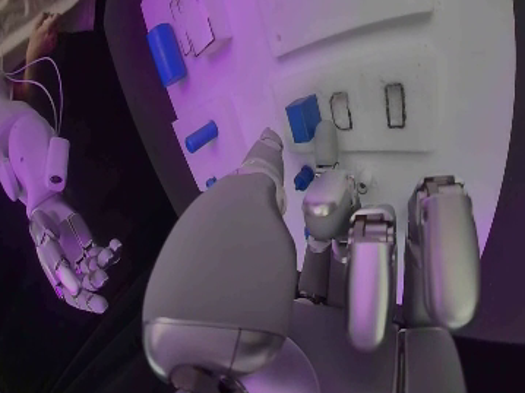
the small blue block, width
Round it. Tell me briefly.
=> Just about 1 in.
